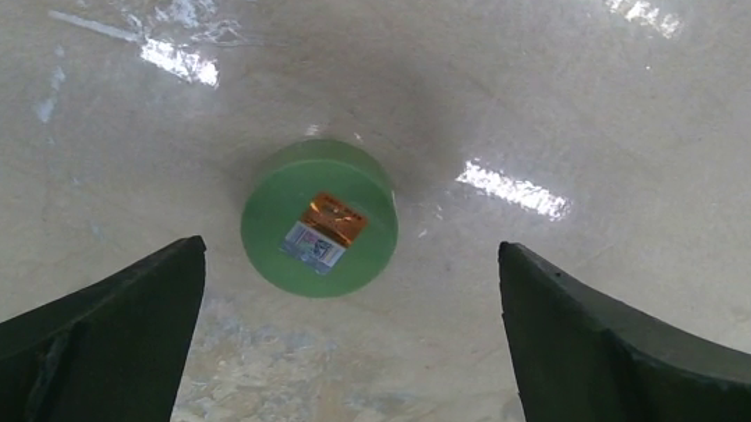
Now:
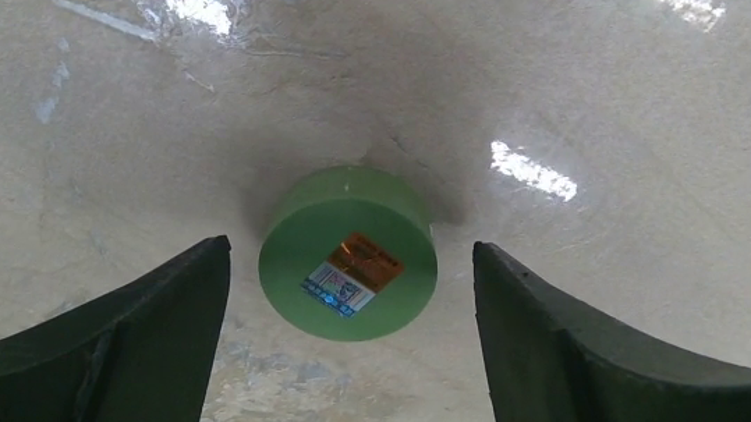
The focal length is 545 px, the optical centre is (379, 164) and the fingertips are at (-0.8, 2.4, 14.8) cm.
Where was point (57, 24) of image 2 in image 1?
[53, 33]
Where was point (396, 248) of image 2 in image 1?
[359, 204]
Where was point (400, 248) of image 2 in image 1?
[362, 203]
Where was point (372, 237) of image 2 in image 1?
[338, 196]
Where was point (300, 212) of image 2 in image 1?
[273, 178]
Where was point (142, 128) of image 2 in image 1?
[131, 120]
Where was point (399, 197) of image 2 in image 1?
[358, 160]
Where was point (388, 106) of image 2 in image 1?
[342, 83]
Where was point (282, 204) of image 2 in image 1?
[256, 176]
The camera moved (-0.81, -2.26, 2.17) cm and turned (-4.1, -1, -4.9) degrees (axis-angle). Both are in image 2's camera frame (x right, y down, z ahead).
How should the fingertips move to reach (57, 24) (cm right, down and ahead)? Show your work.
In image 1: (53, 33)
Lens distortion: small
Corrected for the turn = (53, 33) rotated by (4.1, 1, 4.9) degrees = (73, -35)
Parallax in y = -35 - 24 = -59 px
Pixels from centre = -35 - 164 = -199 px
Depth = (focal length · move down - pixels from centre · move ahead) / parallax = (545 · (-2.26) - (-199) · 2.17) / (-59) = (-1231.7 - (-431.83)) / (-59) = -799.87 / (-59) = 13.6 cm
Right of the camera = (x - centre x) · depth / focal length = (57 - 379) · 13.6 / 545 = -8.0 cm
Down from the camera = (y - centre y) · depth / focal length = (24 - 164) · 13.6 / 545 = -3.5 cm
From the fingertips = (right, down, depth) - fingertips = (-8.0, -3.5, 13.6) - (-0.8, 2.4, 14.8) = (-7.2, -5.9, -1.2) cm
If I closed now, would that point be between the fingertips? no
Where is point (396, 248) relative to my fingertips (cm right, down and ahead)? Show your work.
In image 1: (359, 204)
Lens distortion: small
Corrected for the turn = (359, 204) rotated by (4.1, 1, 4.9) degrees = (367, 164)
Parallax in y = 164 - 248 = -84 px
Pixels from centre = 164 - 164 = 0 px
Depth = (focal length · move down - pixels from centre · move ahead) / parallax = (545 · (-2.26) - 0 · 2.17) / (-84) = (-1231.7 - 0) / (-84) = -1231.7 / (-84) = 14.7 cm
Right of the camera = (x - centre x) · depth / focal length = (396 - 379) · 14.7 / 545 = 0.5 cm
Down from the camera = (y - centre y) · depth / focal length = (248 - 164) · 14.7 / 545 = 2.3 cm
From the fingertips = (right, down, depth) - fingertips = (0.5, 2.3, 14.7) - (-0.8, 2.4, 14.8) = (1.3, -0.1, -0.1) cm
If I closed now, would that point be between the fingertips? yes
